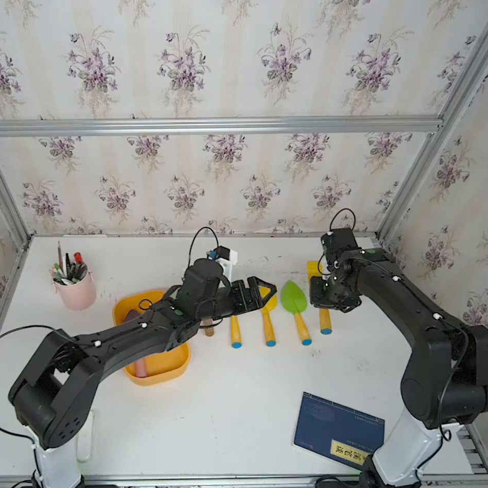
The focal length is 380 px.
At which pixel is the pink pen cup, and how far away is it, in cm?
(72, 280), 95.6 cm
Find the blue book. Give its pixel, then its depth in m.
(346, 434), 0.836 m
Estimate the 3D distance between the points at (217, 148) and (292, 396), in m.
0.679
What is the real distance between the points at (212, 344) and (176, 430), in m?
0.228
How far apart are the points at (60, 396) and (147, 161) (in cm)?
76.6
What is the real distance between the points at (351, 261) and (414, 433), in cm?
28.2
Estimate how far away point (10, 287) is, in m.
1.160
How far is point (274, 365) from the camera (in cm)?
95.5
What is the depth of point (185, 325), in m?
0.659
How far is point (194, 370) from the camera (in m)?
0.937
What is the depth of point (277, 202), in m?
1.188
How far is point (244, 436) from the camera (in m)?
0.836
